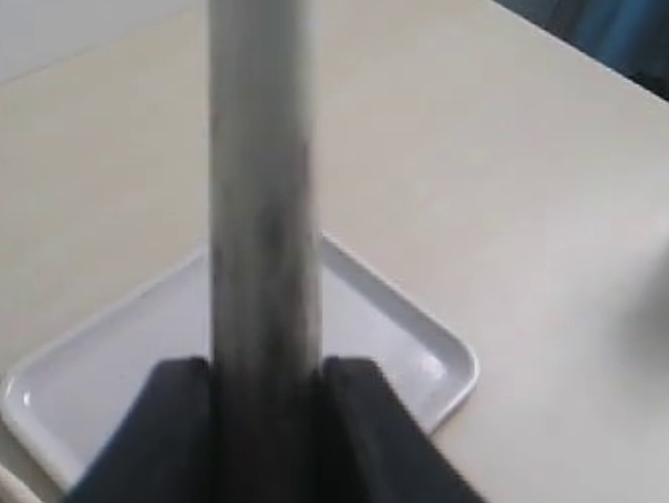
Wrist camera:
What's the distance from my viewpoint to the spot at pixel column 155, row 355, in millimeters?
617 millimeters

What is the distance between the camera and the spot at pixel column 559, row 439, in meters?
0.64 meters

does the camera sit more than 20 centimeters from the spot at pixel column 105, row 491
nope

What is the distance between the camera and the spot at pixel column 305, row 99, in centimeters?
11 centimeters

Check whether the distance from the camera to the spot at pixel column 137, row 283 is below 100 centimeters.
yep

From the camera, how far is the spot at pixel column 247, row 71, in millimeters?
104 millimeters

